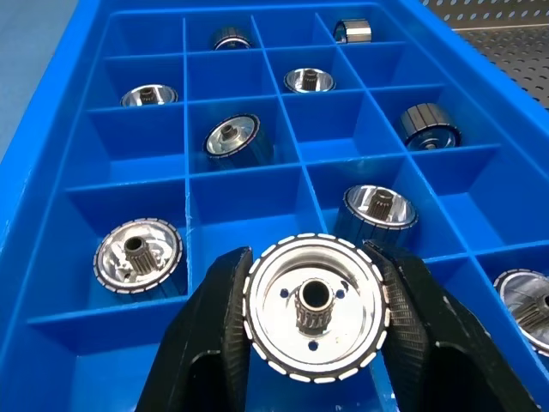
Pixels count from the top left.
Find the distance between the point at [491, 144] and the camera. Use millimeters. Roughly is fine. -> 165
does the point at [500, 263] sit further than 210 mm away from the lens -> no
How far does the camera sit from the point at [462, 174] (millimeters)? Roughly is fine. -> 178
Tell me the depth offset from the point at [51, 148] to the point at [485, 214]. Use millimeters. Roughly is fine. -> 45
